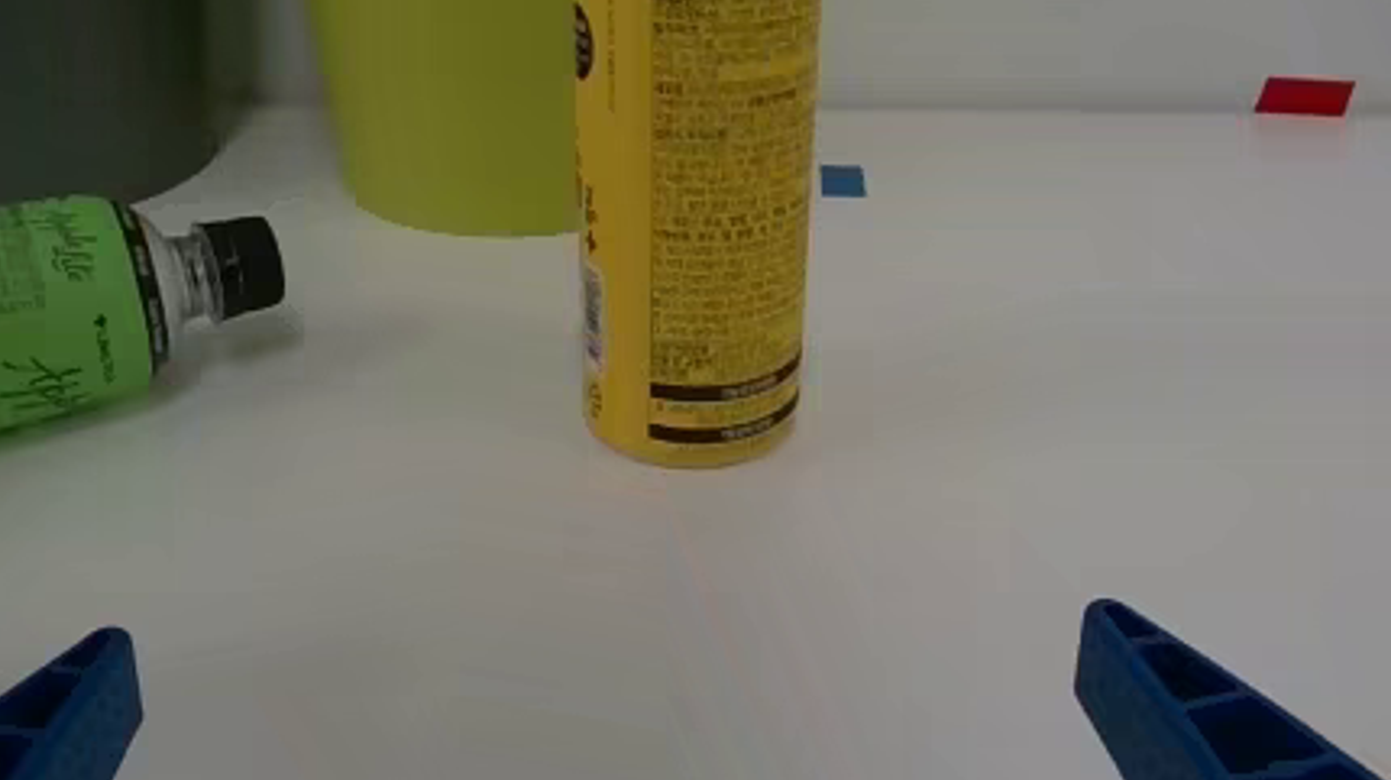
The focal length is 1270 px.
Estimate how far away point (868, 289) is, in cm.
46.1
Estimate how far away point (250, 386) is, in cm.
40.1
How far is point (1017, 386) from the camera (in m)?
0.397
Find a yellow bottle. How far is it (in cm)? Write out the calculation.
Pixel: (700, 92)
Opposite edges: (577, 55), (816, 55)
Apparent size = 816 - 577 = 239 px
Physical size ≈ 6.0 cm
Distance = focal length * physical size / apparent size = 1270 * 6.0 / 239 = 31.9 cm
